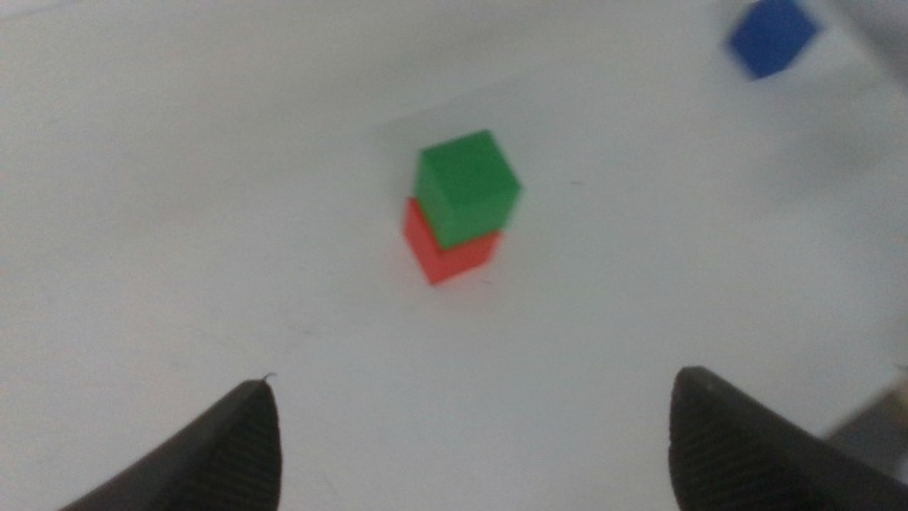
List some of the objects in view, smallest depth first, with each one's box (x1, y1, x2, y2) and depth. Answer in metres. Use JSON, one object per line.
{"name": "green cube", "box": [414, 131, 521, 248], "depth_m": 0.386}
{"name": "red cube", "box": [404, 197, 501, 285], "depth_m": 0.437}
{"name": "blue cube", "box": [728, 0, 819, 78], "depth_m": 0.581}

